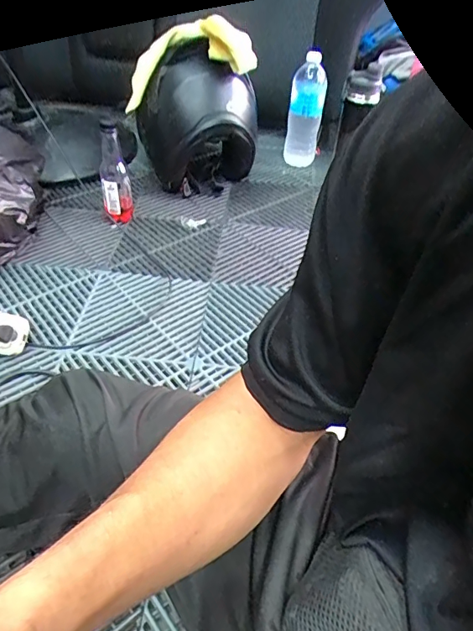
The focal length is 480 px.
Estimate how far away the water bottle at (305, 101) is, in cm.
113.2
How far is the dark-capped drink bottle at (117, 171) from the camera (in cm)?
93.7
